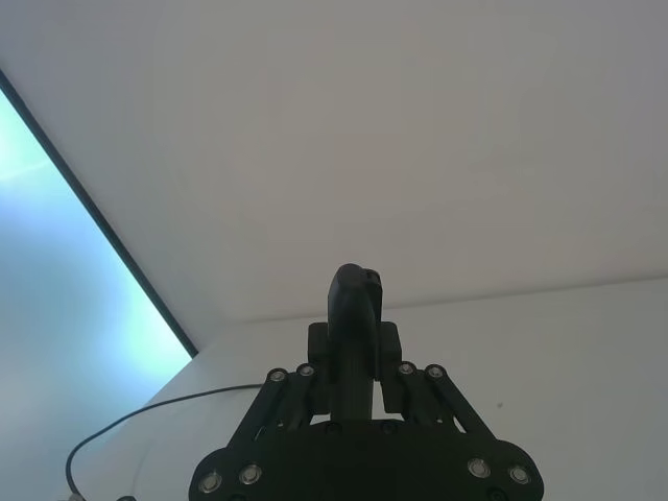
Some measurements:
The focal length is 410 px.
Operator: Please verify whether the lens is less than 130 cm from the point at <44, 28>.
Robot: Yes
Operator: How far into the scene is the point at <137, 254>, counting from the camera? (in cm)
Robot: 89.3 cm
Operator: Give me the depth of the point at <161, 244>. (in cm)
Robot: 83.9 cm
